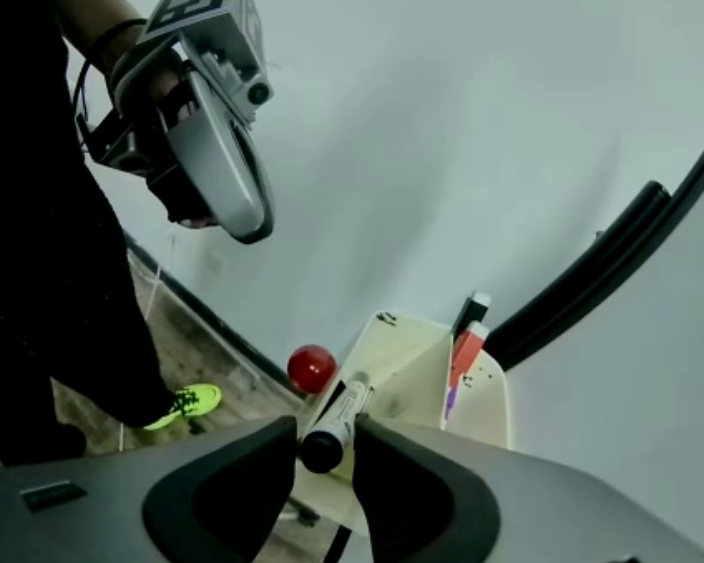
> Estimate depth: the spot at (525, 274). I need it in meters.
roughly 0.533 meters
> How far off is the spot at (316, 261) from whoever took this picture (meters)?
roughly 0.707 meters
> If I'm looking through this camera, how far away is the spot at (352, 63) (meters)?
roughly 0.461 meters
